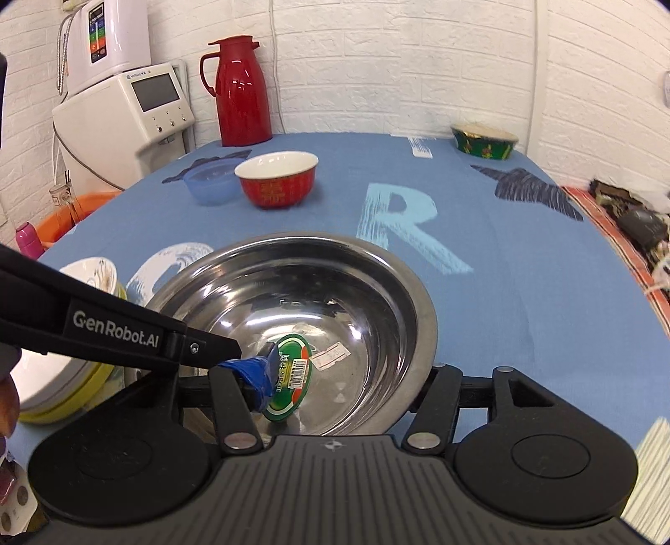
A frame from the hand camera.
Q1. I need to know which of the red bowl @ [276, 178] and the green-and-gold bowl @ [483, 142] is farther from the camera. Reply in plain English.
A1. Out of the red bowl @ [276, 178] and the green-and-gold bowl @ [483, 142], the one further from the camera is the green-and-gold bowl.

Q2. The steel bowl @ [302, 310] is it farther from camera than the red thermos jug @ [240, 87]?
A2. no

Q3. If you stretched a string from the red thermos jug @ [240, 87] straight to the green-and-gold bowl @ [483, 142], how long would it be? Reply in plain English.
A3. The distance from the red thermos jug @ [240, 87] to the green-and-gold bowl @ [483, 142] is 57.3 cm.

